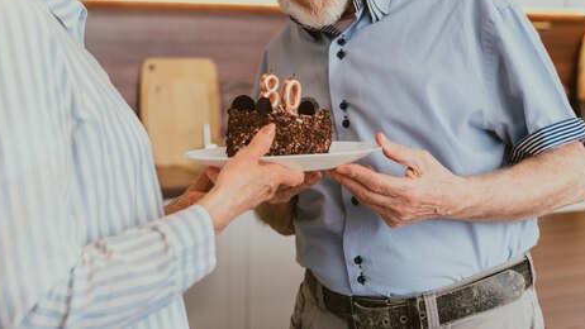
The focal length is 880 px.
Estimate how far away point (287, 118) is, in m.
1.334
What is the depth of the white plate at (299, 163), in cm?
110.8
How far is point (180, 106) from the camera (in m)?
2.926
